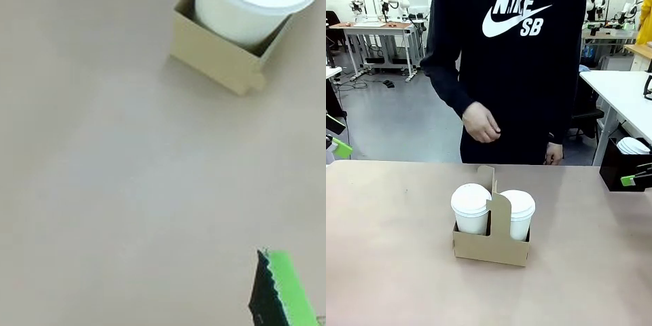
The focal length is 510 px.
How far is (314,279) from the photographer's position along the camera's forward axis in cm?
45.3

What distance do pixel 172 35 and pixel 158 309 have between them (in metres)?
0.262

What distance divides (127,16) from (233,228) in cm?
23.4

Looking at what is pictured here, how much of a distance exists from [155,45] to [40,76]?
0.118 m

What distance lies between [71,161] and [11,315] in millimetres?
155

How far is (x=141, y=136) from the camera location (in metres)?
0.476

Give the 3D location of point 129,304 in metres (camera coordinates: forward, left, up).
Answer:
(0.446, 0.028, -0.127)

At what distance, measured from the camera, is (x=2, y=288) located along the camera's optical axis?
17.55 inches

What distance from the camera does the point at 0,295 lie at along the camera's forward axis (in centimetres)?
44.4

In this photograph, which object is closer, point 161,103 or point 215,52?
point 215,52

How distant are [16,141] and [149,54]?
15.5cm

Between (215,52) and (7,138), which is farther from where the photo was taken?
(7,138)

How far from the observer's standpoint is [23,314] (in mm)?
442

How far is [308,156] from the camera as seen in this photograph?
47.4cm

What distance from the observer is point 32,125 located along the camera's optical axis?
0.476 m

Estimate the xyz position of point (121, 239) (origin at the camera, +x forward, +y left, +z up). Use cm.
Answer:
(45.7, 3.7, -7.0)

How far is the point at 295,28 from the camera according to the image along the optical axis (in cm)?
49.9

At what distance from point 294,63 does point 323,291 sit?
22.1 centimetres

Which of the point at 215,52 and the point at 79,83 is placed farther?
the point at 79,83

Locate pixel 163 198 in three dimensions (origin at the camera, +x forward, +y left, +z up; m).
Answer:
(0.465, -0.001, -0.033)

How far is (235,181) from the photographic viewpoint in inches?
18.47
